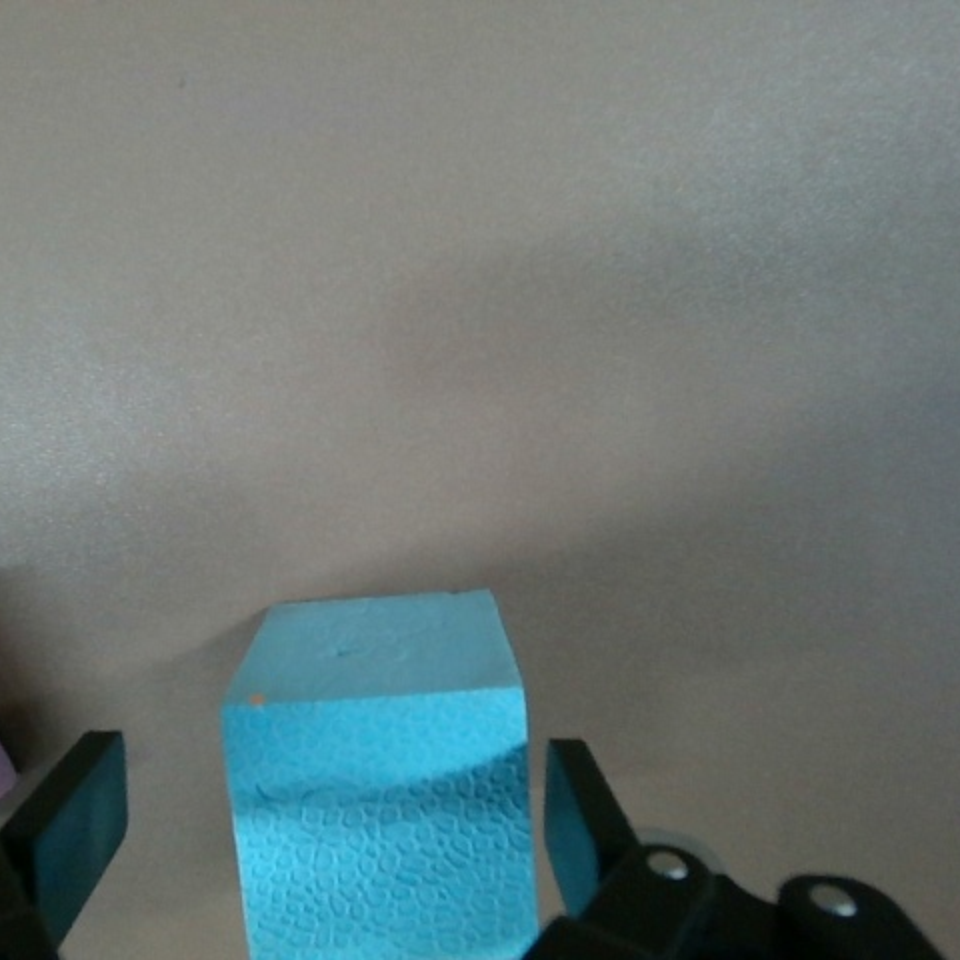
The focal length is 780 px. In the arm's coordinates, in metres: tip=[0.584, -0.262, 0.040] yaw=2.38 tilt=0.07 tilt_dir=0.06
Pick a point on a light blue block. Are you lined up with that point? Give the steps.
Light blue block: at (375, 701)
Going straight down, the gripper lands at: (335, 781)
Offset right in the image ≈ 0.010 m
Offset up in the image ≈ 0.024 m
Image right, in the arm's axes = (cos(yaw), sin(yaw)) = (cos(2.38), sin(2.38)) = (-0.724, 0.690)
Image up, in the arm's axes = (-sin(yaw), cos(yaw)) = (-0.690, -0.724)
Move = offset right · image right + offset up · image up = 0.010 · (-0.724, 0.690) + 0.024 · (-0.690, -0.724) = (-0.024, -0.010) m
Goal = tip + move = (0.584, -0.262) + (-0.024, -0.010) = (0.560, -0.272) m
Length of the move = √((-0.024)² + (-0.010)²) = 0.026 m
Lined up (within 0.02 m)? 0.026 ≥ 0.02, so no
